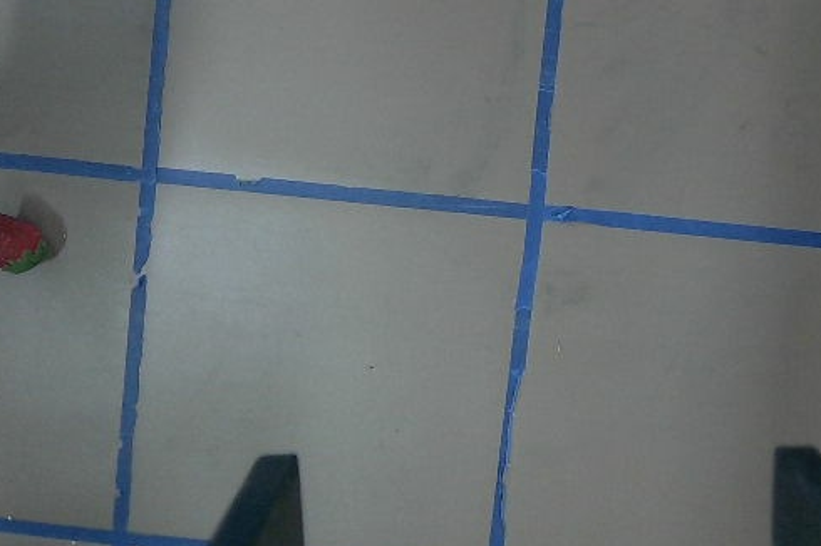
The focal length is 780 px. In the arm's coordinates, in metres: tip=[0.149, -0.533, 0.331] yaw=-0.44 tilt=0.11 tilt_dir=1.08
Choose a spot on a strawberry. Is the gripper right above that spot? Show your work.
Strawberry: pixel (14, 245)
Where the gripper would land: (496, 286)
Offset right in the picture ≈ -0.286 m
Offset up in the picture ≈ 0.034 m
Picture right, in the arm's axes = (cos(yaw), sin(yaw)) = (cos(-0.44), sin(-0.44)) = (0.905, -0.426)
Picture up, in the arm's axes = (-sin(yaw), cos(yaw)) = (0.426, 0.905)
Move = offset right × picture right + offset up × picture up = -0.286 × (0.905, -0.426) + 0.034 × (0.426, 0.905) = (-0.244, 0.153) m
Goal = tip + move = (0.149, -0.533) + (-0.244, 0.153) = (-0.095, -0.380) m
Length of the move = √((-0.244)² + 0.153²) = 0.288 m
Lined up (within 0.02 m)? 0.288 ≥ 0.02, so no
